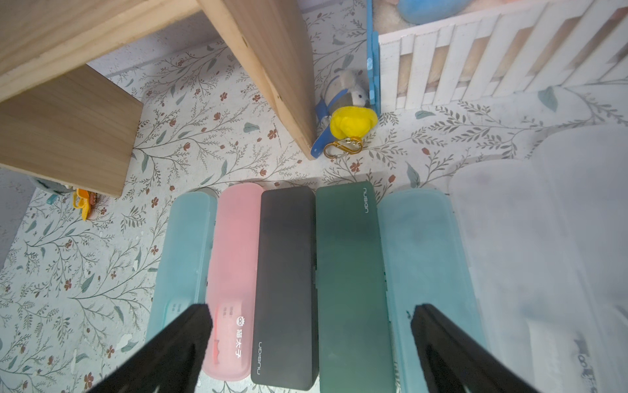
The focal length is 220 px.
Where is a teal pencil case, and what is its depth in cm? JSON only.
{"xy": [184, 265], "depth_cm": 30.5}
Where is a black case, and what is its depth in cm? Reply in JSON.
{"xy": [284, 362], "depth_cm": 22.1}
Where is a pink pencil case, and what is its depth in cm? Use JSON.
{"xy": [232, 276], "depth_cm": 28.7}
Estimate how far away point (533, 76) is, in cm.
23.0
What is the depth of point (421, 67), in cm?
22.9
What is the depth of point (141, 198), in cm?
39.4
